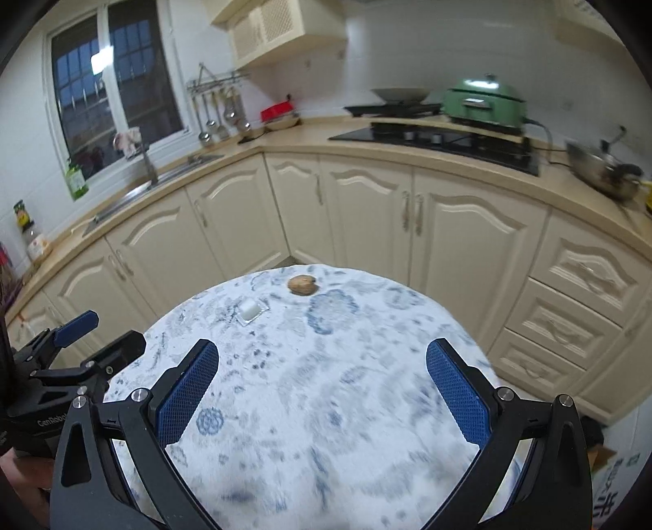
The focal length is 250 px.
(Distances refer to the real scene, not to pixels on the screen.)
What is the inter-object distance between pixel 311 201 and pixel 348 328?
0.86m

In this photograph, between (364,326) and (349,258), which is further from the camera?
(349,258)

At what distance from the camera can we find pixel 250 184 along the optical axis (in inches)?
46.25

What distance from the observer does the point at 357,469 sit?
18.0 centimetres

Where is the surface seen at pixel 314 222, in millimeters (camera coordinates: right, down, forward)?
(-25, -212, 1160)

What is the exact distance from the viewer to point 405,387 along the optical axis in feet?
0.79

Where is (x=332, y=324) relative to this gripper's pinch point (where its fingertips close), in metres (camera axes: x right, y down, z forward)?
(0.016, 0.038, 0.198)

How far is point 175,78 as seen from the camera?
1.07 metres

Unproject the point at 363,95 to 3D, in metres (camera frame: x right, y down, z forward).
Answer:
(0.237, -0.947, 1.132)

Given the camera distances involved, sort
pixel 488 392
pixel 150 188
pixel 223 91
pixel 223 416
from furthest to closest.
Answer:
pixel 223 91 > pixel 150 188 > pixel 223 416 > pixel 488 392

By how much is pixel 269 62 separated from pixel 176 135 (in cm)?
80.2

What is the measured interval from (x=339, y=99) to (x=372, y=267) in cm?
102.8

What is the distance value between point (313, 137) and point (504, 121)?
2.561ft

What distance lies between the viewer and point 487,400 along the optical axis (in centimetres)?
6.1

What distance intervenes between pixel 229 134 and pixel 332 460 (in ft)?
5.87

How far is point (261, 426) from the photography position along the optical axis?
231 mm

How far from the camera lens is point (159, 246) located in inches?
38.78

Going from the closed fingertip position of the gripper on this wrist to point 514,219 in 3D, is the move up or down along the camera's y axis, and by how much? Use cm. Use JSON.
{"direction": "up", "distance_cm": 15.7}

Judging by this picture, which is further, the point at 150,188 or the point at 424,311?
the point at 150,188

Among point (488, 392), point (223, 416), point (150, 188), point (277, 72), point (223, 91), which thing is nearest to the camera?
point (488, 392)

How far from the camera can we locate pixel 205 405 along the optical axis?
256 millimetres

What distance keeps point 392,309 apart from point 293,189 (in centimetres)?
93.7

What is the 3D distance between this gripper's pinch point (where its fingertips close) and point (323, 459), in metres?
0.16

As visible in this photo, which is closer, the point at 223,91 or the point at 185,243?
the point at 185,243

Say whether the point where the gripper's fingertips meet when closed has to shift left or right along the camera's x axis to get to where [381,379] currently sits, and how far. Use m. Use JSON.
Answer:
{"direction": "right", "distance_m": 0.066}

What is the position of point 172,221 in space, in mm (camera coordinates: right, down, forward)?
(-666, -211, 983)

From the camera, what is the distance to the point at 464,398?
71mm
